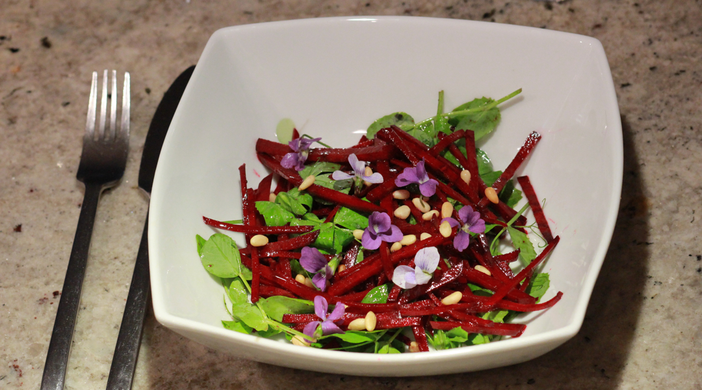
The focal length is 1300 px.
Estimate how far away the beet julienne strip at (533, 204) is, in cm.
63.6
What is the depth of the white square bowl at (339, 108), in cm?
64.0
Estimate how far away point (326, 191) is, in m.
0.628
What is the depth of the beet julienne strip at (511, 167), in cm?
64.7
